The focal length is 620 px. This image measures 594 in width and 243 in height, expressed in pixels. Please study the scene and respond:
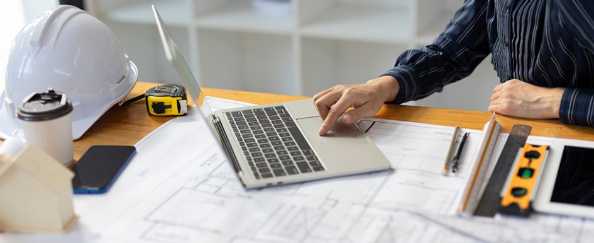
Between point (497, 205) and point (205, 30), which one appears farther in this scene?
point (205, 30)

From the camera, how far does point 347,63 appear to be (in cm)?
265

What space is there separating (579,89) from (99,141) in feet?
3.02

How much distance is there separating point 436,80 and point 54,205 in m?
0.92

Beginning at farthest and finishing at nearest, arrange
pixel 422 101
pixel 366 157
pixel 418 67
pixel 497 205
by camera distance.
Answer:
pixel 422 101
pixel 418 67
pixel 366 157
pixel 497 205

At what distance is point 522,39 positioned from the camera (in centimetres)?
129

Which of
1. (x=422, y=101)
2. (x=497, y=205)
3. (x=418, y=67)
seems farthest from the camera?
(x=422, y=101)

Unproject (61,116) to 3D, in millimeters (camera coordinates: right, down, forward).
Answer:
(-386, -8, 1014)

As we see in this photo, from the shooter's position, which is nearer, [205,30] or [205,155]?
[205,155]

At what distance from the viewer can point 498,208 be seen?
86 centimetres

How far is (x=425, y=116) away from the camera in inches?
48.4

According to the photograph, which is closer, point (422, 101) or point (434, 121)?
point (434, 121)

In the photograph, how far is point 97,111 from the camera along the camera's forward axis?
1.23m

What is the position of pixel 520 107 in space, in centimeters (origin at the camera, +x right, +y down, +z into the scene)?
(43, -3, 119)

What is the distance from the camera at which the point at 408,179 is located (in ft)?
3.18

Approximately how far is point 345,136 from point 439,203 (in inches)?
10.5

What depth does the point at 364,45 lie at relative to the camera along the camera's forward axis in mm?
2592

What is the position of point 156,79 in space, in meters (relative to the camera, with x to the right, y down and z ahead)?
(-0.69, -0.20, 3.03)

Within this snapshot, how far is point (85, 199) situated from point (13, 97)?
0.38 m

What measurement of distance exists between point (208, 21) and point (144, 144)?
140 centimetres

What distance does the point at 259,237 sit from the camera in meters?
0.83

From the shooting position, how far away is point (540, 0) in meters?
1.21
